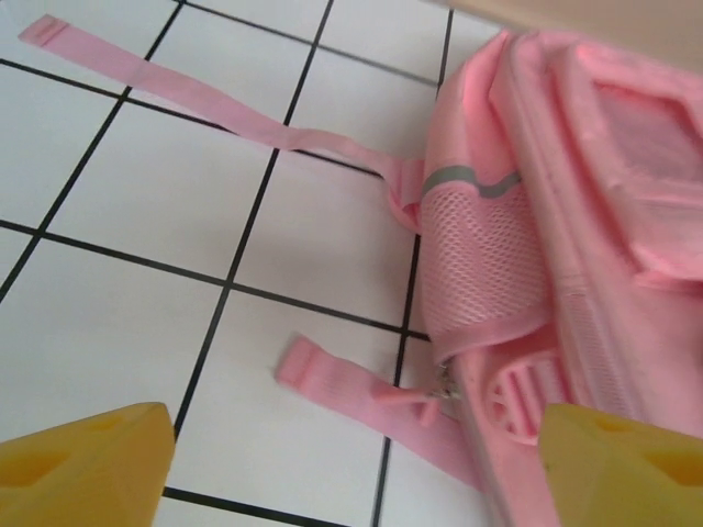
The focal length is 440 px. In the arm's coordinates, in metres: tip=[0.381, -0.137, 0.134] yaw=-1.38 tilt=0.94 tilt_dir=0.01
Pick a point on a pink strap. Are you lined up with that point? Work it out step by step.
Pink strap: pixel (325, 379)
Where the gripper would land if lowered straight down: (289, 454)
Offset right in the image ~ 0.016 m
Offset up in the image ~ 0.036 m
Image right, in the arm's axes = (cos(yaw), sin(yaw)) = (cos(-1.38), sin(-1.38)) = (0.190, -0.982)
Image up, in the arm's axes = (-sin(yaw), cos(yaw)) = (0.982, 0.190)
Move = offset right * image right + offset up * image up = 0.016 * (0.190, -0.982) + 0.036 * (0.982, 0.190) = (0.038, -0.009) m
New position = tip + move = (0.381, -0.137) + (0.038, -0.009) = (0.419, -0.146) m
Distance to move = sqrt(0.038**2 + (-0.009)**2) = 0.039 m
Lined up (within 0.02 m)? 0.039 >= 0.02, so no
